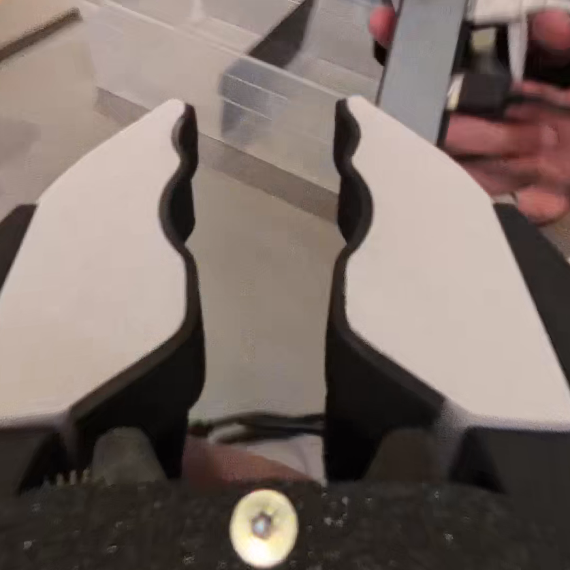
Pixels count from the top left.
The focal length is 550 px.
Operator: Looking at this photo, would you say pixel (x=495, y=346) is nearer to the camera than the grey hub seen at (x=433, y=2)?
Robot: yes
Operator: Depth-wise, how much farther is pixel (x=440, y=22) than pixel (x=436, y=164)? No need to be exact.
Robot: 9 centimetres
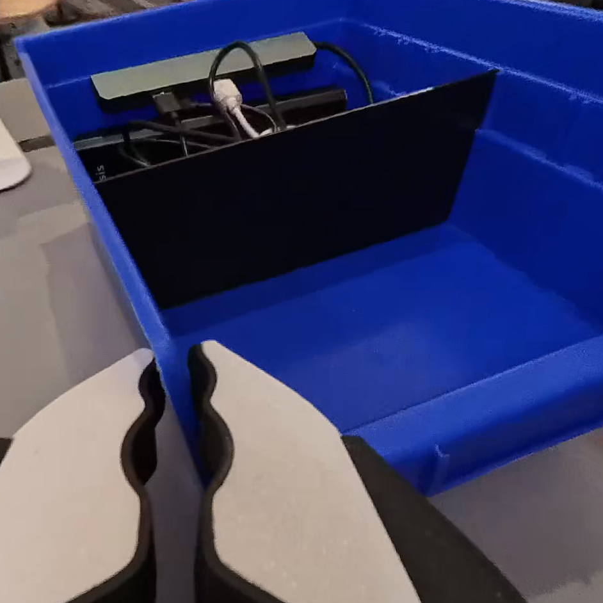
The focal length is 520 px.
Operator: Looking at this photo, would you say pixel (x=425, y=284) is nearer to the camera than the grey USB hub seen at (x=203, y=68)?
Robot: yes
